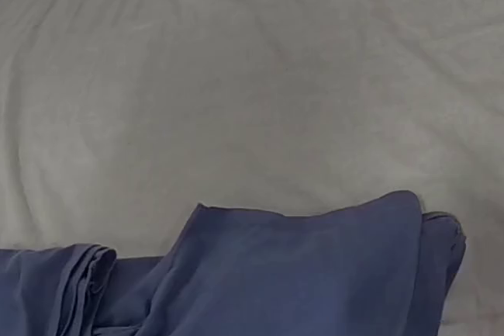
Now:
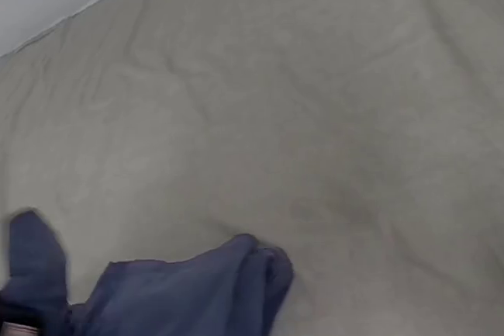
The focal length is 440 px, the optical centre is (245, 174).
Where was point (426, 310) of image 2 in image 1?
out of view
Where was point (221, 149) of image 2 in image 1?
[302, 97]
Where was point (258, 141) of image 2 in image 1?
[351, 95]
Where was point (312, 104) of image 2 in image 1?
[418, 61]
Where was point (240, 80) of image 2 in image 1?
[323, 19]
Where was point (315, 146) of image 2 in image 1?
[425, 112]
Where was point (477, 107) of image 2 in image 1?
out of view
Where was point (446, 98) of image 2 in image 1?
out of view
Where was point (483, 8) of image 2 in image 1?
out of view
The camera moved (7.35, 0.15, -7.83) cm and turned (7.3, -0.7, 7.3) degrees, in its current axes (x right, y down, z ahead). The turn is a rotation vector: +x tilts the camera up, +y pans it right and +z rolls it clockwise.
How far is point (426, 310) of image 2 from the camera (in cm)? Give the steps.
Match in image 1: out of view, so can't triangulate
Depth ≈ 26.5 cm
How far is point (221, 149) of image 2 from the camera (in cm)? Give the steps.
Match in image 1: (302, 97)
Lens distortion: small
Without the rotation = (302, 97) rotated by (-7.3, 0.7, -7.3) degrees = (300, 147)
Shift in x = 300 - 221 = 79 px
Pixels from centre = 300 - 245 = 55 px
Depth = (focal length · move right - pixels from centre · move ahead) / shift = (440 · 7.35 - 55 · (-7.83)) / 79 = (3234 - (-430.65)) / 79 = 3664.65 / 79 = 46.4 cm
